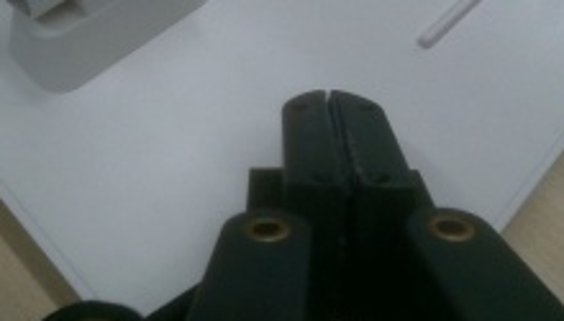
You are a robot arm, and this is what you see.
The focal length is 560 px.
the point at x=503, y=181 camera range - 11.8cm
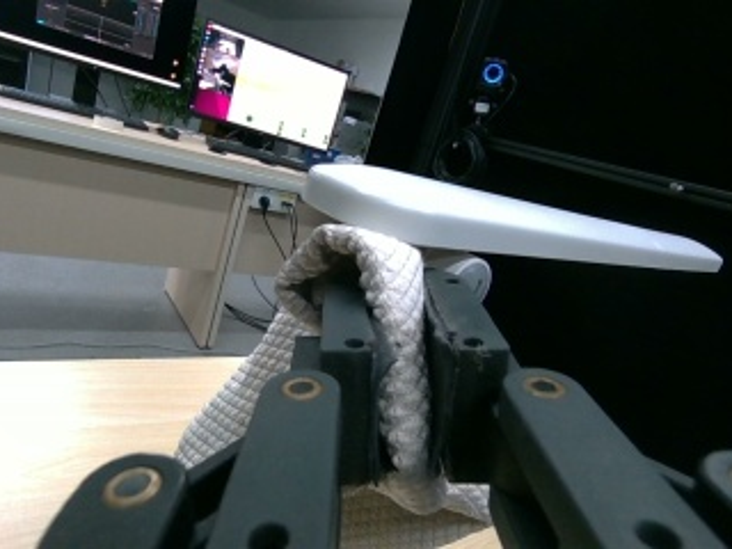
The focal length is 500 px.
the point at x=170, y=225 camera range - 165.7cm
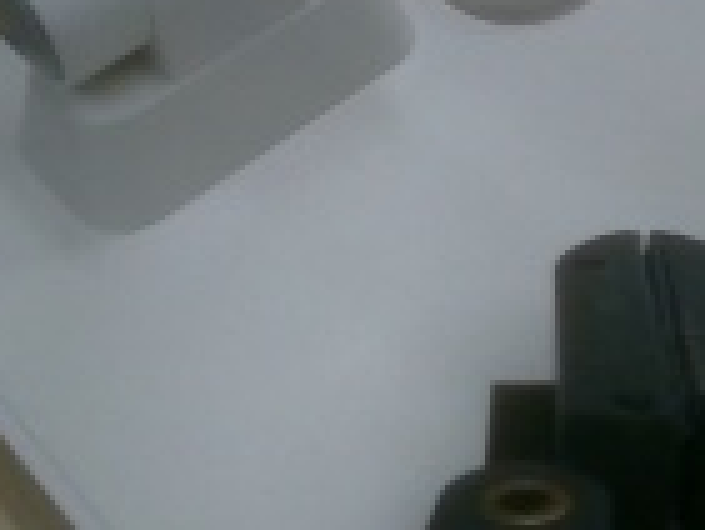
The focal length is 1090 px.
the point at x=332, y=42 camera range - 13.0cm
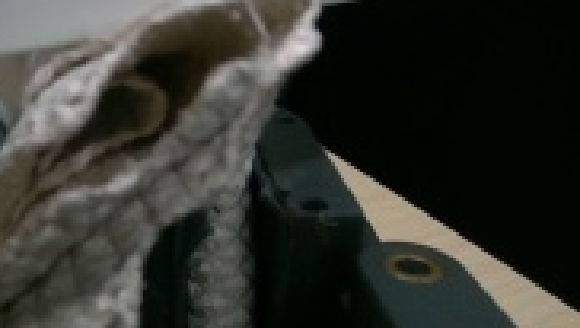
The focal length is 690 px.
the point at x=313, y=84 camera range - 164.2cm
